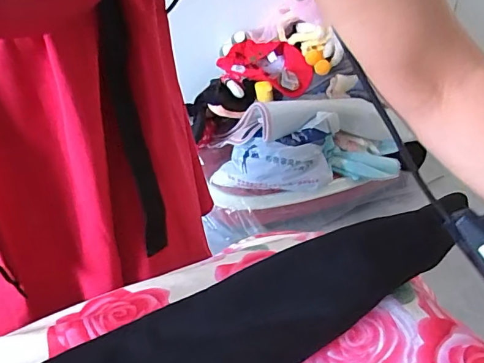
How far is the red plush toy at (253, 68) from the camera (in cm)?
132.2
